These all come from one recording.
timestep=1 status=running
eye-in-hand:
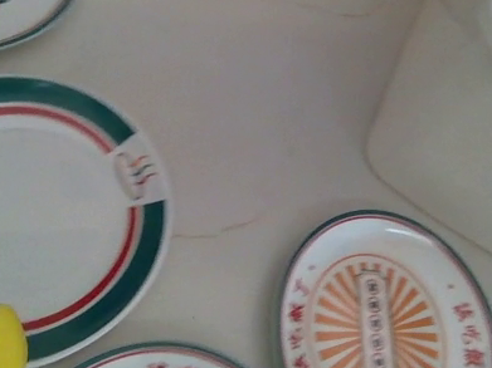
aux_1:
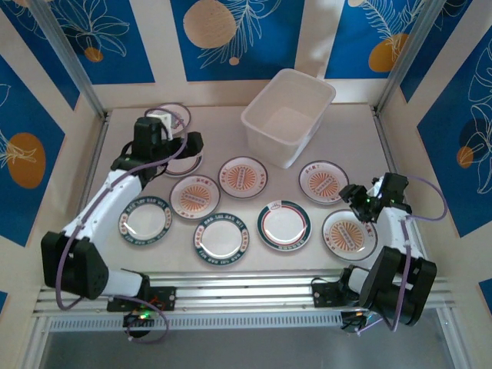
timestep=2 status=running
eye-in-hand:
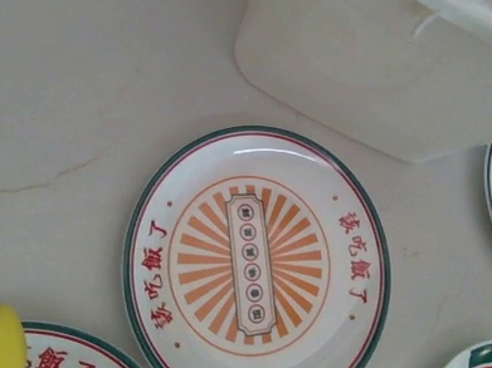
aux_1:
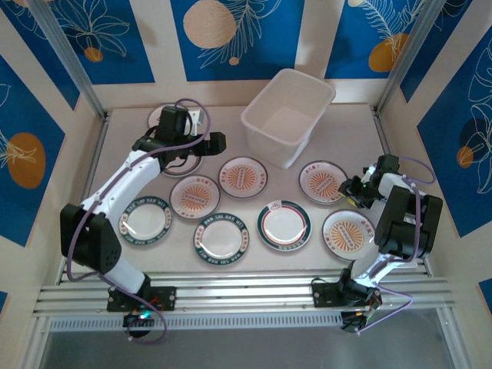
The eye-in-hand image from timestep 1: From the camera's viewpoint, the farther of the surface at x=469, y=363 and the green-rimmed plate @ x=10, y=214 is the surface at x=469, y=363.
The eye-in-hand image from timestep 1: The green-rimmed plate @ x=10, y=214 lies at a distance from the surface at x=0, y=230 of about 1.1cm.
